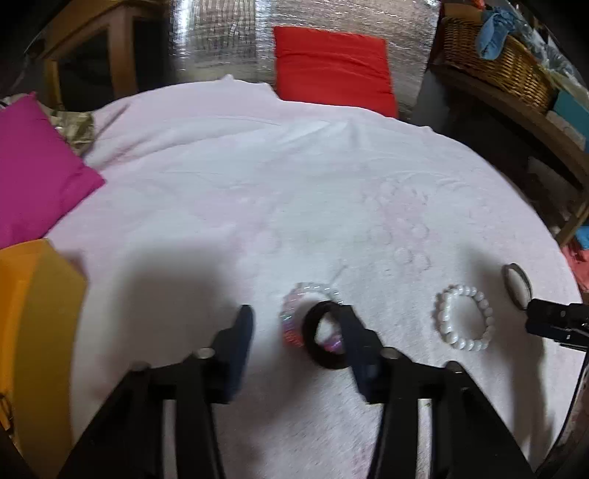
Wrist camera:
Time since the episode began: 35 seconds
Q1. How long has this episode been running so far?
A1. 35 seconds

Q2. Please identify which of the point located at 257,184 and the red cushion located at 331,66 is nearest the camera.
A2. point located at 257,184

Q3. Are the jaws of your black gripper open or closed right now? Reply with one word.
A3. Open

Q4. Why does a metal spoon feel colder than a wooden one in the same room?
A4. Metal conducts heat away from your hand faster than wood does.

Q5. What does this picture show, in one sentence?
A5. It shows a black robot gripper over a white-covered table with a few bracelet-like rings on it.

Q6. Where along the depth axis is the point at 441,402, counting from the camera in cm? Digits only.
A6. 5.0

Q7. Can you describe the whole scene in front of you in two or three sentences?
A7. A table covered with a white cloth has several small rings or bracelets on it, including a white beaded one, a pinkish beaded one and dark bands. Black gripper fingers reach in from the bottom, with another dark gripper part at the right edge. Behind the table are a red cushion, a shiny silver panel and a shelf with a wicker basket, while a magenta cushion and a yellow object are at the left.

